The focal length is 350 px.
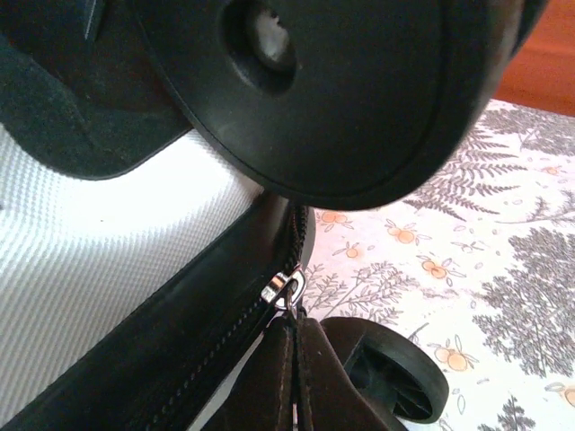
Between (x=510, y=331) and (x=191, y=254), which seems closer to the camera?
(x=191, y=254)

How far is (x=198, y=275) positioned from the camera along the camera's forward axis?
74 mm

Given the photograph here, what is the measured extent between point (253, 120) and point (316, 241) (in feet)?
0.675

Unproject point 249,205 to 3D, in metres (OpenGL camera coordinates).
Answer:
(-0.009, 0.002, -0.085)

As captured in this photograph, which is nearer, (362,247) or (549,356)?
(549,356)

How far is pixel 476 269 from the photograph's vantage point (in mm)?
230

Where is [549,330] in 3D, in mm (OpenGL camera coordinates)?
(146, -65, -194)

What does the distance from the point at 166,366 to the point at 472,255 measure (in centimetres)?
22.7

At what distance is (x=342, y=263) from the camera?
0.804 ft

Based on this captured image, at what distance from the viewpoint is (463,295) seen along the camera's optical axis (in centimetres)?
21.6

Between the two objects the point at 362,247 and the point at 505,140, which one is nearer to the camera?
the point at 362,247

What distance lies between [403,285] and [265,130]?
0.629ft

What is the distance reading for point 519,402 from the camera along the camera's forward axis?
0.168m

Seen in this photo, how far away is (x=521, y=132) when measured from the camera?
0.349m

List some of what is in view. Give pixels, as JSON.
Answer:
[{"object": "big wheel", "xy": [359, 90]}]

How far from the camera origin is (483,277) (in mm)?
225

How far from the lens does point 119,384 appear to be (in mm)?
62

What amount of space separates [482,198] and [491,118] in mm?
146
